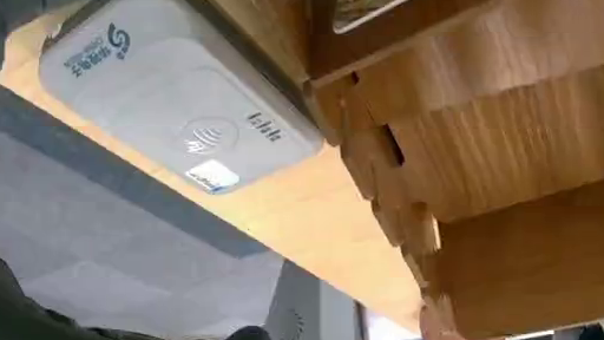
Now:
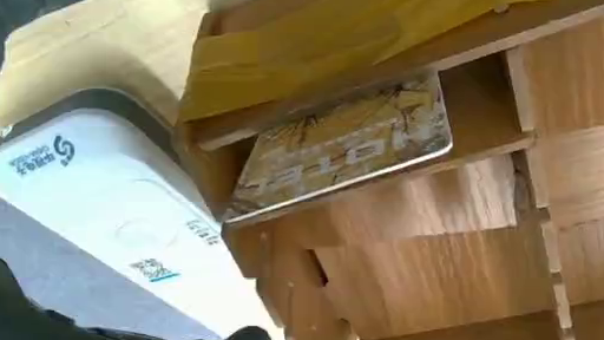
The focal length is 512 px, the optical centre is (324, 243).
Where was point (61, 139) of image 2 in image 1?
[115, 29]
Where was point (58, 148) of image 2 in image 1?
[112, 39]
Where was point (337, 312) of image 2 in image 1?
[414, 194]
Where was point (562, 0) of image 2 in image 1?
out of view
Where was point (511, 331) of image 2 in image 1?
out of view
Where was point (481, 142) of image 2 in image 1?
out of view
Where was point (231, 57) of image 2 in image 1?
out of view
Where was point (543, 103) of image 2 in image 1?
out of view
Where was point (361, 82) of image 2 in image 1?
out of view
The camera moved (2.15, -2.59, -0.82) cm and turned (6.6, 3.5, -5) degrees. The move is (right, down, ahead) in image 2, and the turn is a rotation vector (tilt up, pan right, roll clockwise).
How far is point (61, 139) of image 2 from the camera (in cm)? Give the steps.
In image 1: (115, 29)
Lens distortion: small
Without the rotation = (115, 29) rotated by (-6.6, -3.5, 5) degrees = (104, 73)
Parallax in y = 73 - 139 = -66 px
Pixels from centre = 73 - 243 = -170 px
Depth = (focal length * move down - pixels from centre * move ahead) / parallax = (512 * (-2.59) - (-170) * (-0.82)) / (-66) = (-1326.08 - 139.4) / (-66) = -1465.48 / (-66) = 22.2 cm
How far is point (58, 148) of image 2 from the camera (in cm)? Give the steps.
In image 1: (112, 39)
Lens distortion: small
Without the rotation = (112, 39) rotated by (-6.6, -3.5, 5) degrees = (100, 82)
Parallax in y = 82 - 148 = -66 px
Pixels from centre = 82 - 243 = -161 px
Depth = (focal length * move down - pixels from centre * move ahead) / parallax = (512 * (-2.59) - (-161) * (-0.82)) / (-66) = (-1326.08 - 132.02) / (-66) = -1458.1 / (-66) = 22.1 cm
